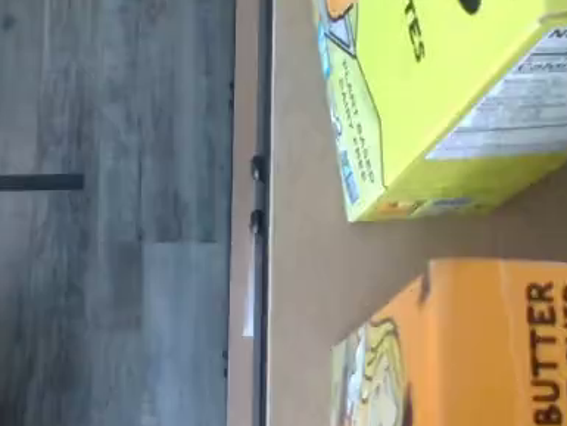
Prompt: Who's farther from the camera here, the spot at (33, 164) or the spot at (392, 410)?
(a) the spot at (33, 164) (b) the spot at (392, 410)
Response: (a) the spot at (33, 164)

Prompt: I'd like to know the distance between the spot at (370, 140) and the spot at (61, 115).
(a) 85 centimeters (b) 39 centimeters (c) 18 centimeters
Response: (a) 85 centimeters

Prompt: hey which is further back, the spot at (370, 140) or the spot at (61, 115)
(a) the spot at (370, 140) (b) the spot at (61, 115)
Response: (b) the spot at (61, 115)

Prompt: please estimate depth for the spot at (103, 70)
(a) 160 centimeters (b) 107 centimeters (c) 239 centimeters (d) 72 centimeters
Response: (b) 107 centimeters

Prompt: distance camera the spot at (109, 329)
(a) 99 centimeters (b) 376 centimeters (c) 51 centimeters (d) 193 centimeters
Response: (a) 99 centimeters

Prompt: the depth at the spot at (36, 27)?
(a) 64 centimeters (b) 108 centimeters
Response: (b) 108 centimeters

